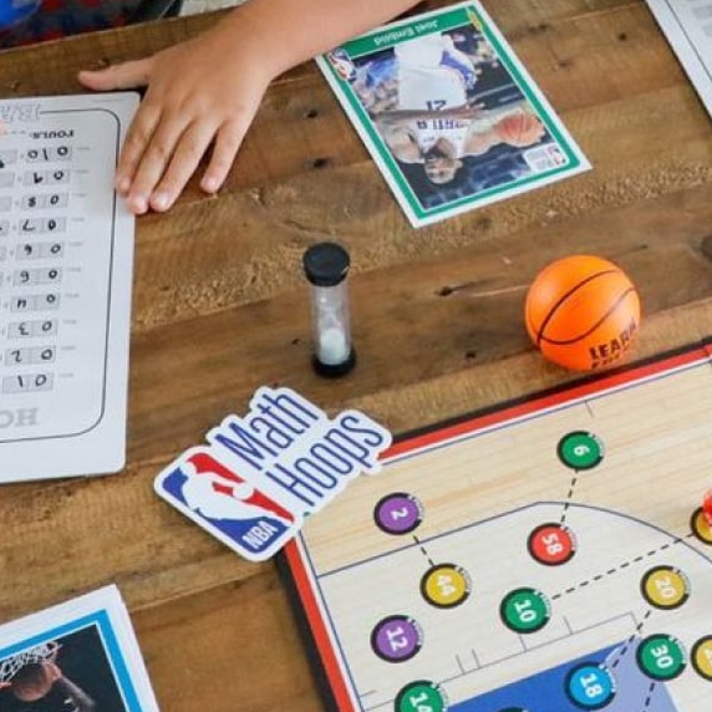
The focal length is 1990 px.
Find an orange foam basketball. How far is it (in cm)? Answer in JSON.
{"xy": [583, 313], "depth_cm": 116.0}
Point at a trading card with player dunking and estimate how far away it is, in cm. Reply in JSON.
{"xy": [449, 112], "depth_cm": 129.5}
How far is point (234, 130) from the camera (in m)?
1.261
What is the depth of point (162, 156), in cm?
123.7
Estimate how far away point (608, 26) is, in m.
1.359
